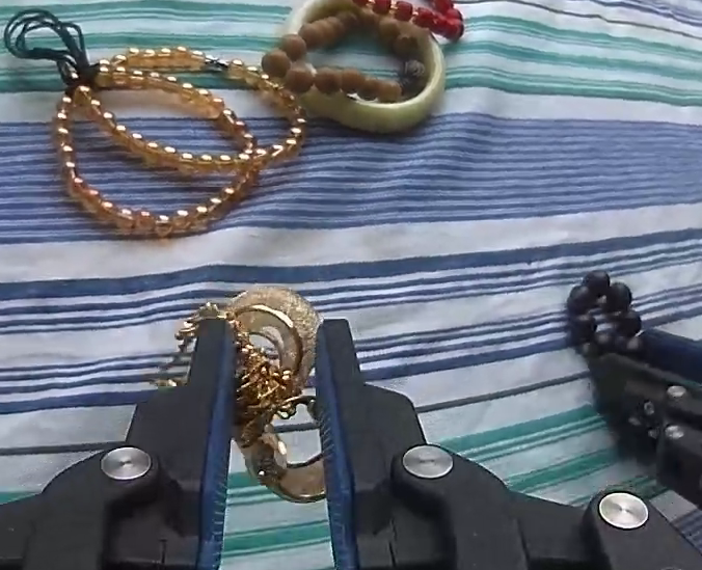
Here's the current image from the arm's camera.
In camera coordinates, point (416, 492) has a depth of 3 in.
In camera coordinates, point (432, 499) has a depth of 3 in.
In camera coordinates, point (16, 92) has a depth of 9 in.
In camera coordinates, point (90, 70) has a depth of 9 in.
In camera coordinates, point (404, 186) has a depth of 10 in.
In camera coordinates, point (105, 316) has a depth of 8 in.
